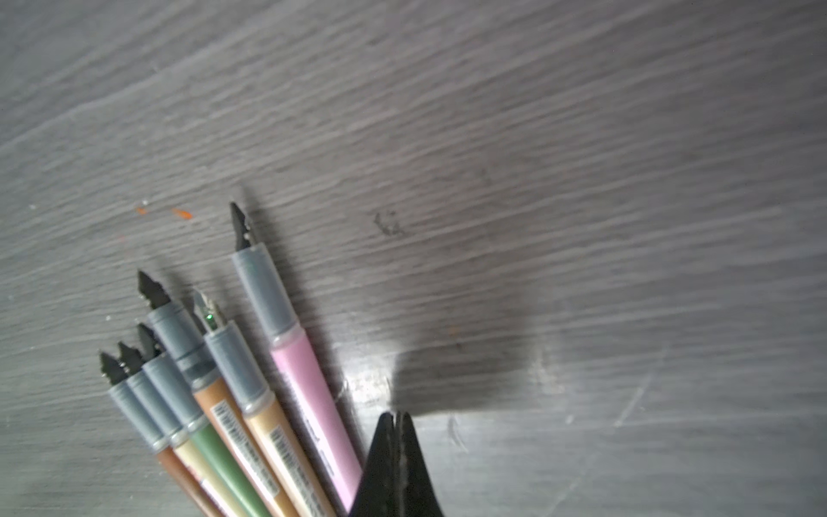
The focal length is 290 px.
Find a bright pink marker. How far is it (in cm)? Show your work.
Location: (291, 349)
Endpoints: (275, 363), (311, 347)
Size in the image = √((311 − 275)² + (363 − 347)²) = 39 px
True size ≈ 1.2 cm
Depth = focal length × true size ÷ size in the image = 290 × 1.2 ÷ 39 = 8.9 cm
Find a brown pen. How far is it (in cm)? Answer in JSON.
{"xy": [122, 395], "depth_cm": 11.4}
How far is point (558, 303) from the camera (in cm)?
8.0
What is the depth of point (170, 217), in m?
0.099
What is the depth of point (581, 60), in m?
0.065
